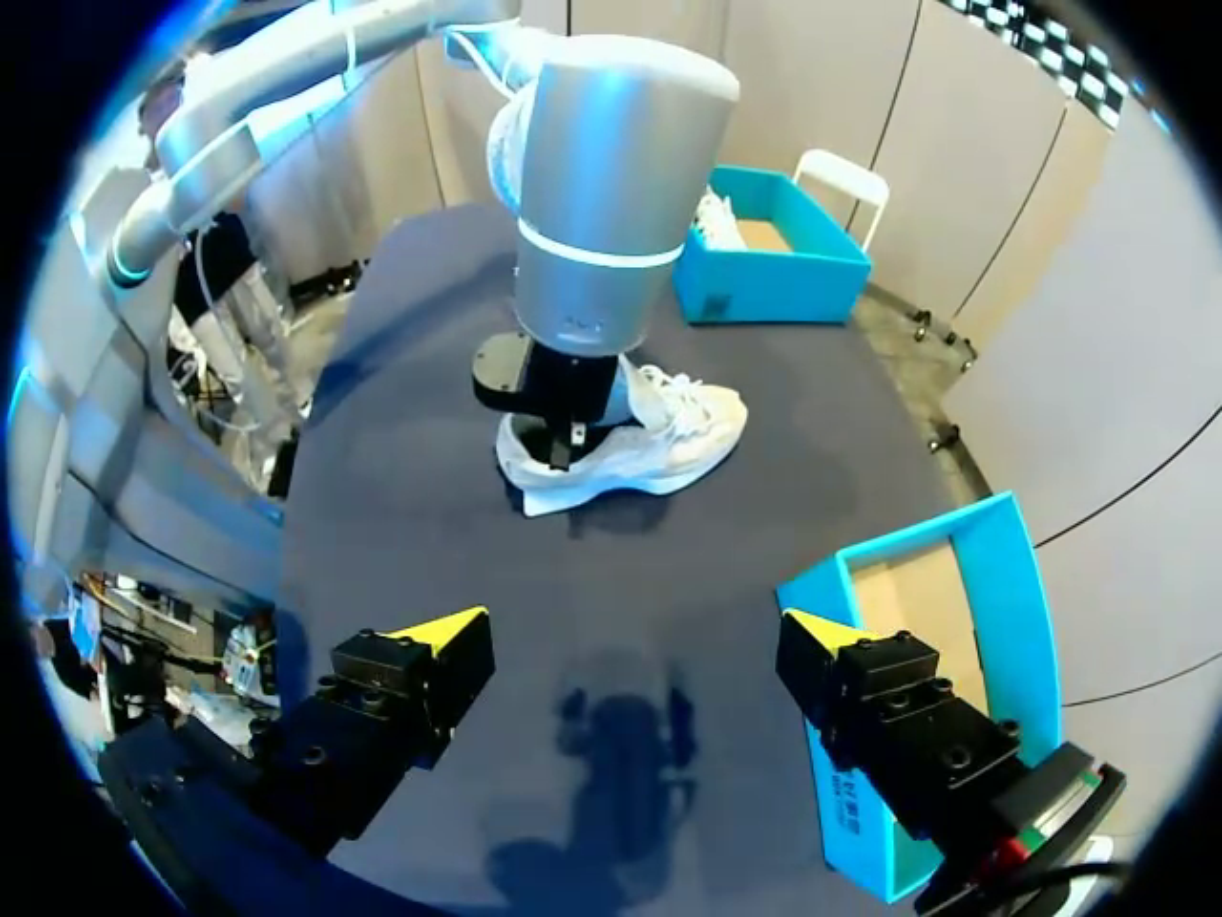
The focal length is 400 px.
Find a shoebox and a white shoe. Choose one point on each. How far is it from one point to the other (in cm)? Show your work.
Shoebox: at (951, 581), depth ≈ 41.4 cm
White shoe: at (694, 421), depth ≈ 42.9 cm
Gap in the image plane ≈ 42.7 cm
Depth gap = 42.9 - 41.4 = 1.5 cm
Distance = √(gap in the image plane² + depth gap²) = √(42.7² + 1.5²) = 42.7 cm
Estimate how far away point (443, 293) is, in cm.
62.1
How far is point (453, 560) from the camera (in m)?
0.413
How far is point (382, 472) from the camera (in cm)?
45.7
